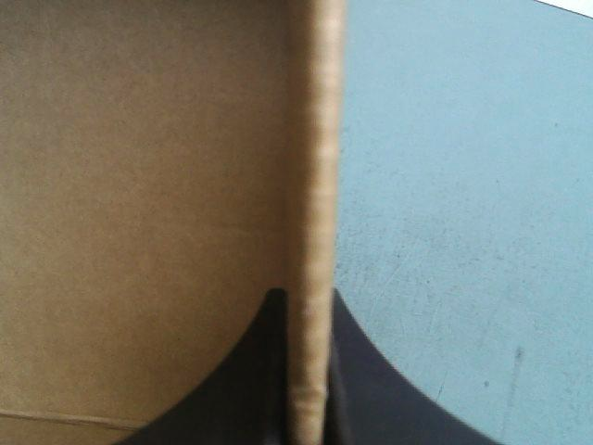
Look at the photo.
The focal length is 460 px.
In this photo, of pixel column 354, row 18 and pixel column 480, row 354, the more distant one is pixel column 354, row 18.
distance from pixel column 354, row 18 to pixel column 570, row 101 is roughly 8.8 inches
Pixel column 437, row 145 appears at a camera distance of 16.5 inches.
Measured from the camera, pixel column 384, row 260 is 15.1 inches away.
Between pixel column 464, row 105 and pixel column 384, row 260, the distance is 6.8 inches.
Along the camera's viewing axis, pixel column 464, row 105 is 17.1 inches out.
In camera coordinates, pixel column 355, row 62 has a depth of 17.3 inches.
